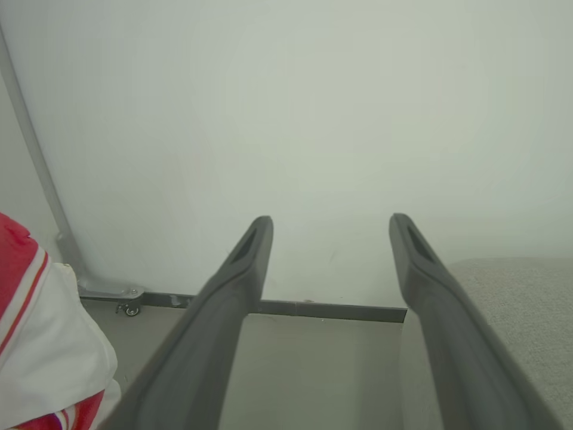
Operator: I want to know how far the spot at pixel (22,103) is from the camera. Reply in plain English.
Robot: Roughly 0.789 meters.
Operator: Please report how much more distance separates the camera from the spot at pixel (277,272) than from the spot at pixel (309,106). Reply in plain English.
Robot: Roughly 0.196 meters farther from the camera.
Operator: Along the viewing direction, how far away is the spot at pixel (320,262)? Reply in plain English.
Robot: It's roughly 0.768 meters from the lens.
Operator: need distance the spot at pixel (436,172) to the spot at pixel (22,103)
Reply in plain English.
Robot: About 1.020 meters apart.
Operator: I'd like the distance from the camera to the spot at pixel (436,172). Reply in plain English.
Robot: Maybe 0.602 meters.
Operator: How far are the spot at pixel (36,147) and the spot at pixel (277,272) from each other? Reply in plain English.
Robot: Close to 0.722 meters.
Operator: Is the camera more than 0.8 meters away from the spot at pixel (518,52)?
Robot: No
